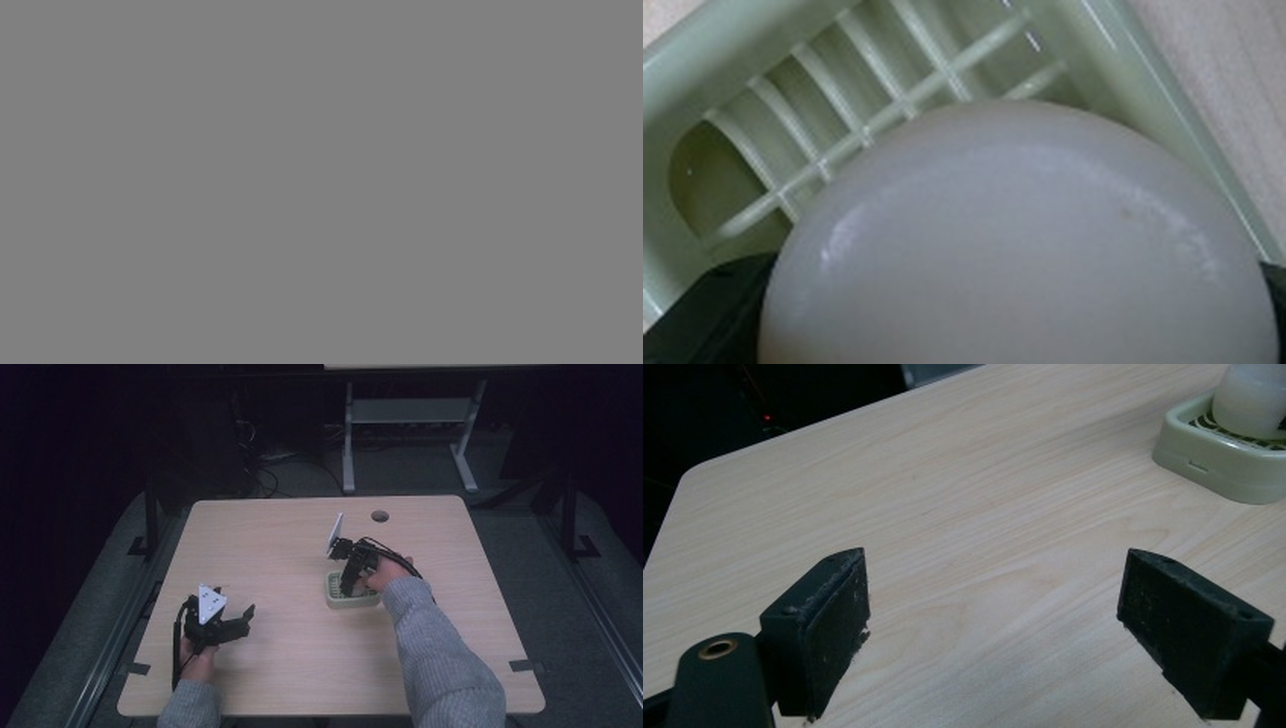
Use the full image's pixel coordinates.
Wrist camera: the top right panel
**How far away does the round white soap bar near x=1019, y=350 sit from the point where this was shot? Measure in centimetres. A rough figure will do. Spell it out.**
Seven centimetres

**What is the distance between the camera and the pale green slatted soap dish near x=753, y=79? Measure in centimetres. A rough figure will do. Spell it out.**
Ten centimetres

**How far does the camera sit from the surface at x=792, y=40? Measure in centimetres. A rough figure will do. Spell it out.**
Ten centimetres

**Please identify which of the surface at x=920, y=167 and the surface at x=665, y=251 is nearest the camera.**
The surface at x=920, y=167

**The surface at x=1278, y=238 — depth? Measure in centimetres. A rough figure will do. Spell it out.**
Thirteen centimetres

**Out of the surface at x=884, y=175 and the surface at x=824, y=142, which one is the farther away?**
The surface at x=824, y=142

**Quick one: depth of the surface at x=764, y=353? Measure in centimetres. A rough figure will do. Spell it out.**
Seven centimetres

